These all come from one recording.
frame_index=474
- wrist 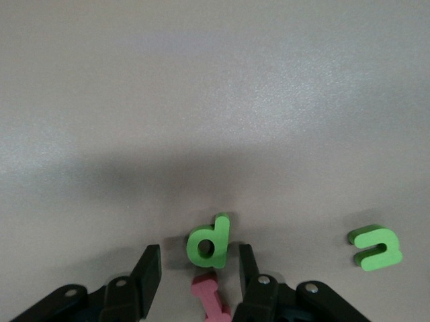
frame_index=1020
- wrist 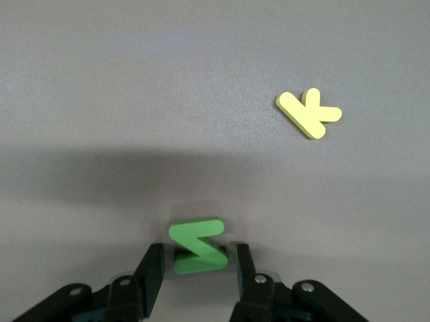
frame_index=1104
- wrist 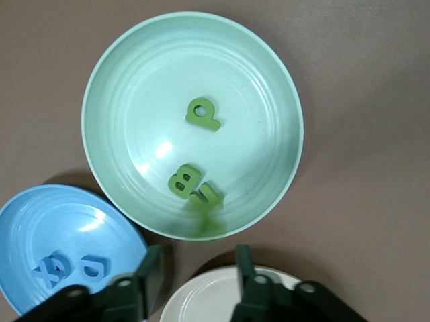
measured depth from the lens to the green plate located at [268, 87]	0.220 m
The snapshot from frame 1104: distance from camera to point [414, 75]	0.213 m
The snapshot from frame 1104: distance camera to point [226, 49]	0.220 m
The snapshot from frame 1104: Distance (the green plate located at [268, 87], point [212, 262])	0.190 m
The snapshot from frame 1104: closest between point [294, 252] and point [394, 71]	point [394, 71]
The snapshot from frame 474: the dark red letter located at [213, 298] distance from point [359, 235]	0.094 m
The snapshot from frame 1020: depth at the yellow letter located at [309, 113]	0.144 m
